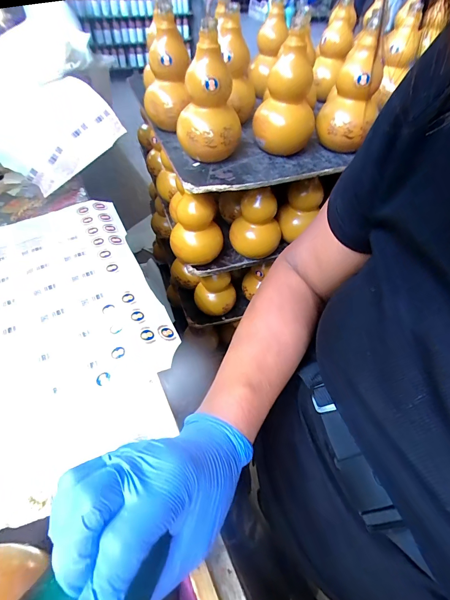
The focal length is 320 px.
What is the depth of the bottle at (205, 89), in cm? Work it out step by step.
Edge pixels: (203, 19), (230, 155)
Physical size ~ 21.2 cm
Apparent size = sqrt((230 - 203)**2 + (155 - 19)**2) = 139 px
Depth = focal length * physical size / apparent size = 320 * 21.2 / 139 = 48.8 cm
